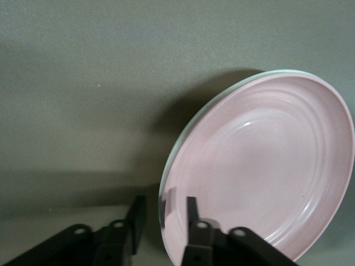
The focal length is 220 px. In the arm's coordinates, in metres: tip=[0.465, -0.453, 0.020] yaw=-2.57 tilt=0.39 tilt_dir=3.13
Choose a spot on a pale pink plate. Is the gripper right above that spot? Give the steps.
Pale pink plate: pixel (265, 166)
Where the gripper would land: (165, 216)
Offset right in the picture ~ 0.090 m
Offset up in the picture ~ 0.027 m
Picture right, in the arm's axes = (cos(yaw), sin(yaw)) = (cos(-2.57), sin(-2.57)) = (-0.841, -0.541)
Picture up, in the arm's axes = (-sin(yaw), cos(yaw)) = (0.541, -0.841)
Move = offset right * picture right + offset up * picture up = 0.090 * (-0.841, -0.541) + 0.027 * (0.541, -0.841) = (-0.061, -0.071) m
Target = tip + move = (0.465, -0.453) + (-0.061, -0.071) = (0.404, -0.524) m
Distance to move = sqrt((-0.061)**2 + (-0.071)**2) = 0.094 m
Lined up (within 0.02 m)? 0.094 >= 0.02, so no
